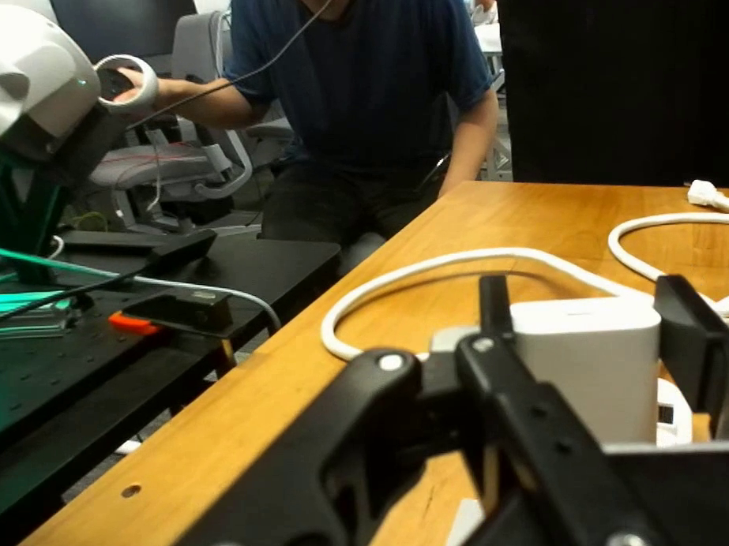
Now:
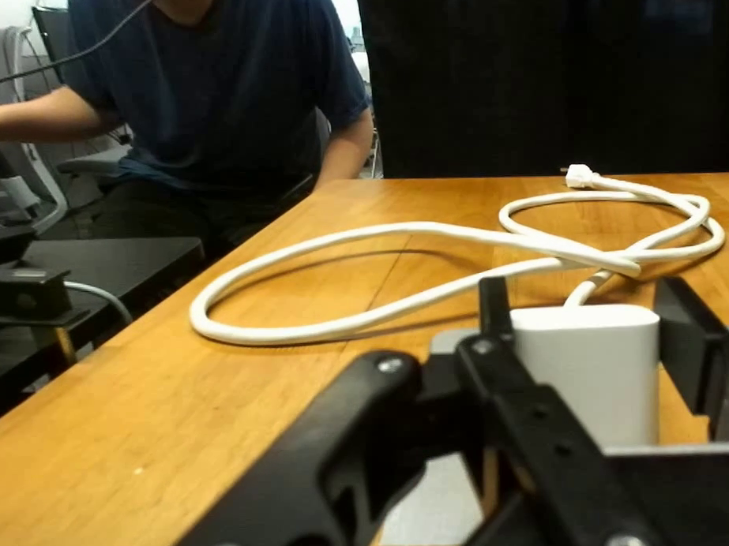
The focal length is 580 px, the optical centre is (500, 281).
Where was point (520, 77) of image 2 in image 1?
[654, 80]
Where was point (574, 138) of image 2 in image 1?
[711, 144]
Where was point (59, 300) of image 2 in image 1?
[224, 317]
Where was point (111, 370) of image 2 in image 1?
[258, 377]
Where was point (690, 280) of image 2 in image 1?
out of view
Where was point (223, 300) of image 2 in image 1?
[349, 314]
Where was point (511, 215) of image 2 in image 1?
[621, 237]
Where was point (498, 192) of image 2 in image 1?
[616, 206]
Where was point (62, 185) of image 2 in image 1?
[249, 150]
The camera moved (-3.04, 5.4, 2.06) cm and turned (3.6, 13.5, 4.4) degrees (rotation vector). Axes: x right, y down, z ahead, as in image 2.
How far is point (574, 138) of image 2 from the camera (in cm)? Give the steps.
In image 1: (711, 144)
Lens distortion: small
With the camera's turn undone = (711, 144) rotated by (-3.6, -13.5, -4.4) degrees = (556, 178)
Parallax in y = 178 - 138 = 40 px
Pixels from centre = 178 - 281 = -103 px
Depth = (focal length * move down - pixels from centre * move ahead) / parallax = (580 * 5.4 - (-103) * 2.06) / 40 = (3132 - (-212.18)) / 40 = 3344.18 / 40 = 83.6 cm
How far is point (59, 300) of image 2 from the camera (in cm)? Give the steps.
In image 1: (224, 317)
Lens distortion: small
With the camera's turn undone = (224, 317) rotated by (-3.6, -13.5, -4.4) degrees = (34, 393)
Parallax in y = 393 - 300 = 93 px
Pixels from centre = 393 - 281 = 112 px
Depth = (focal length * move down - pixels from centre * move ahead) / parallax = (580 * 5.4 - 112 * 2.06) / 93 = (3132 - 230.72) / 93 = 2901.28 / 93 = 31.2 cm
